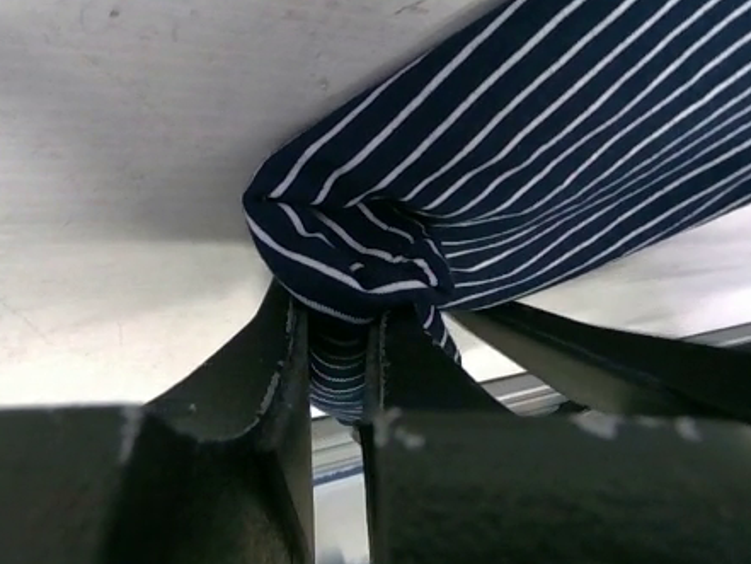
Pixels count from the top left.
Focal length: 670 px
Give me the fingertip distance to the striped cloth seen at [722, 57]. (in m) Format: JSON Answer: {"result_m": 0.087}
